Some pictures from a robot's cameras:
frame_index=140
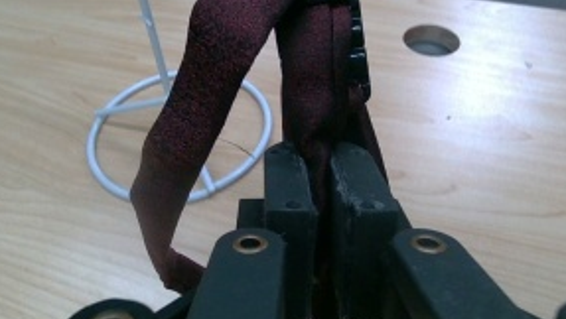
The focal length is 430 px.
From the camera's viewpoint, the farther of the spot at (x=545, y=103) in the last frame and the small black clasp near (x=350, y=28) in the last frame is the spot at (x=545, y=103) in the last frame.
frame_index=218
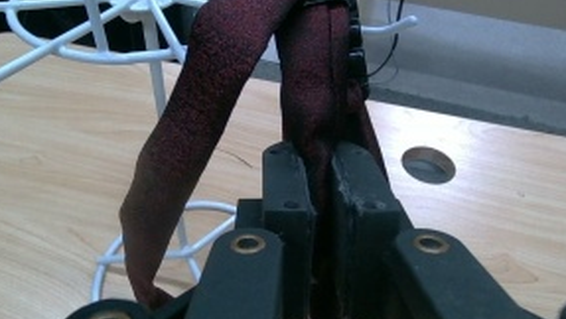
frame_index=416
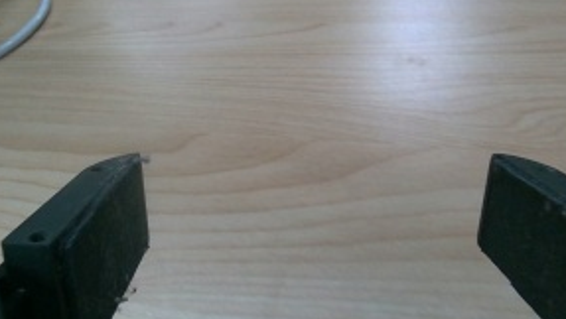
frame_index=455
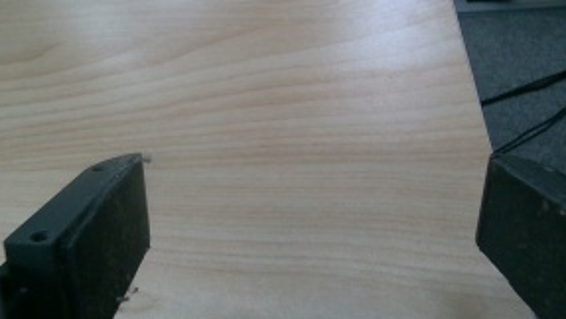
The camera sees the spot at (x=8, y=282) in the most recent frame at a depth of 0.064 metres.
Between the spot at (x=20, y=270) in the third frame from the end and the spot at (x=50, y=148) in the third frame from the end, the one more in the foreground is the spot at (x=20, y=270) in the third frame from the end.
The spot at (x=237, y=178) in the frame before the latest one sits 0.191 metres from the camera.
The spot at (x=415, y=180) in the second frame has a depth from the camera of 0.385 metres.
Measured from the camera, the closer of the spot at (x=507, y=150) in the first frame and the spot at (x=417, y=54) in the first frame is the spot at (x=507, y=150) in the first frame.
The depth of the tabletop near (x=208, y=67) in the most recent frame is 0.194 metres.
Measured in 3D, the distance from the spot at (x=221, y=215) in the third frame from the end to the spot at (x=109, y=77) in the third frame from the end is 0.242 metres.
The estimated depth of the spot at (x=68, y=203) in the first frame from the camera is 0.281 metres.
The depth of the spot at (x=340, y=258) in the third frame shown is 0.162 metres.
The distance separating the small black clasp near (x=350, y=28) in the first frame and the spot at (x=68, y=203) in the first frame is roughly 0.251 metres.
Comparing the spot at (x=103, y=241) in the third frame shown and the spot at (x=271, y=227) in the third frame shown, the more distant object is the spot at (x=271, y=227) in the third frame shown.
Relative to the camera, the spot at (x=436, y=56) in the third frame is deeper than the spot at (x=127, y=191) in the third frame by 0.142 metres.
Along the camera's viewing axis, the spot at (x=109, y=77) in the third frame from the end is 0.481 metres out.
